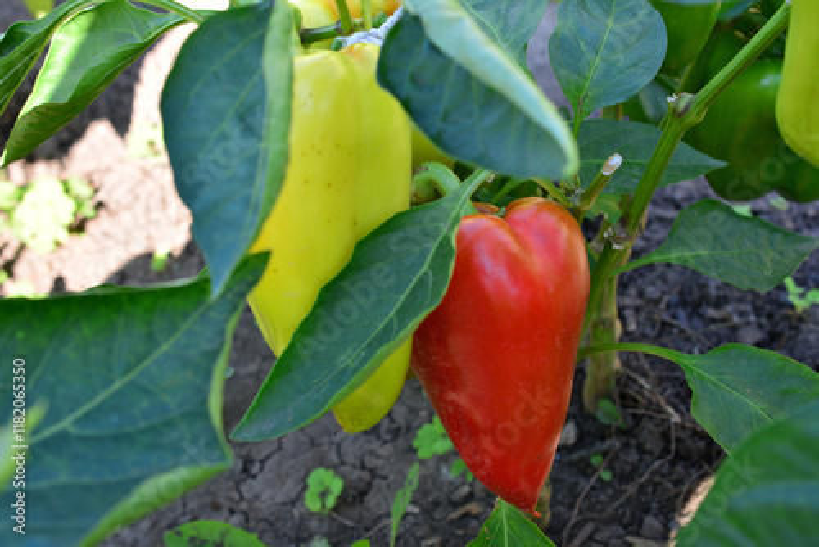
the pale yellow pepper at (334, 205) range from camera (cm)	33.3
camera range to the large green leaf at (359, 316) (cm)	31.5
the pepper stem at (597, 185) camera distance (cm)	36.1
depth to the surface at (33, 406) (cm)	27.3
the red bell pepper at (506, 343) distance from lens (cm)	34.1
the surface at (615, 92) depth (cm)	36.6
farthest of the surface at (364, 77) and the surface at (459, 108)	surface at (364, 77)
